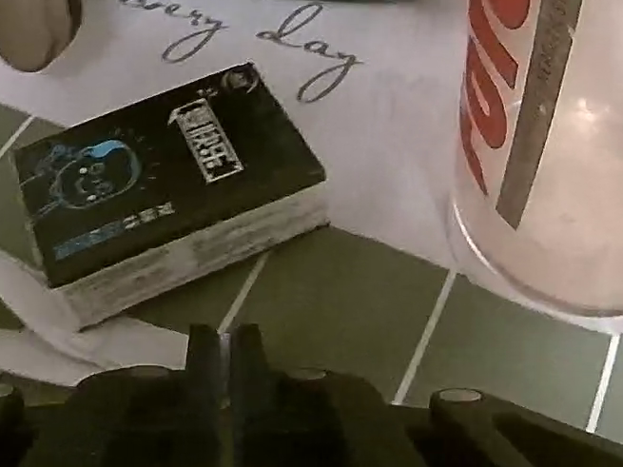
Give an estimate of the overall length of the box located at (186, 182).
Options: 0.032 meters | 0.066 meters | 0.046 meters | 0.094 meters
0.066 meters
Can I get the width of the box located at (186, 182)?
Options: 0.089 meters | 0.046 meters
0.046 meters
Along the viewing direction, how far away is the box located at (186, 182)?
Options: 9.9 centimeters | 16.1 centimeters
16.1 centimeters
